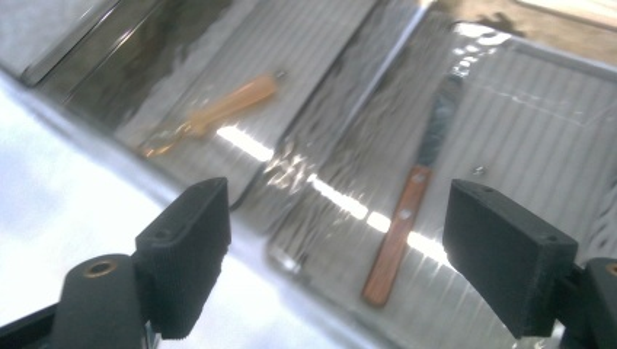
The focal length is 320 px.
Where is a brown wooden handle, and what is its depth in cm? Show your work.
Location: (380, 279)
Endpoints: (371, 304), (425, 168)
Size in the image = √((425 - 371)² + (304 - 168)²) = 146 px
True size ≈ 10.3 cm
Distance = focal length · true size / size in the image = 320 · 10.3 / 146 = 22.6 cm
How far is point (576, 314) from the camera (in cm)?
6.1
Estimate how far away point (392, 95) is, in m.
0.254
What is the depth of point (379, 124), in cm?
24.7
